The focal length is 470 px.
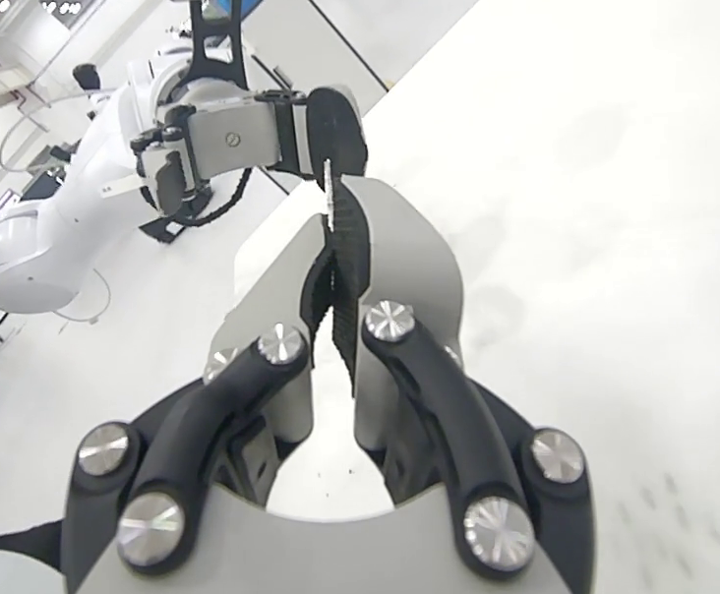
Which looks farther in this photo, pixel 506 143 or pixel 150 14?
pixel 150 14

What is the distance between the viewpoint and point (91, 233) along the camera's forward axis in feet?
1.454

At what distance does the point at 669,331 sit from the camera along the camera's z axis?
23.0cm

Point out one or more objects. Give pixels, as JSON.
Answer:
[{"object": "key", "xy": [329, 178]}]

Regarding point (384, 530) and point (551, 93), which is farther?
point (551, 93)

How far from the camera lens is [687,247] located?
244 millimetres

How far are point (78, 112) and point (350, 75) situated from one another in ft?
16.753

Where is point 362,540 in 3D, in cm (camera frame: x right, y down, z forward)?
(0.0, 3.2, 6.9)

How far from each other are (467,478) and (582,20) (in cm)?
47.0

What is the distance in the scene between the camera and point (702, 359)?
0.215 m

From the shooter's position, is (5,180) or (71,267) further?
(5,180)

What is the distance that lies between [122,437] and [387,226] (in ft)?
0.225

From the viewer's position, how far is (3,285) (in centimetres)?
44.1

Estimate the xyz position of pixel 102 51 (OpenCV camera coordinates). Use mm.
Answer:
(-3341, -3171, 5381)

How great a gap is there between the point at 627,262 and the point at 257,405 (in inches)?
9.42

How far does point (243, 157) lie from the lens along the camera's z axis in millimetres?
263

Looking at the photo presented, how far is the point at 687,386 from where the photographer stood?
21.4 cm

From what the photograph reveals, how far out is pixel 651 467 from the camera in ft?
0.684
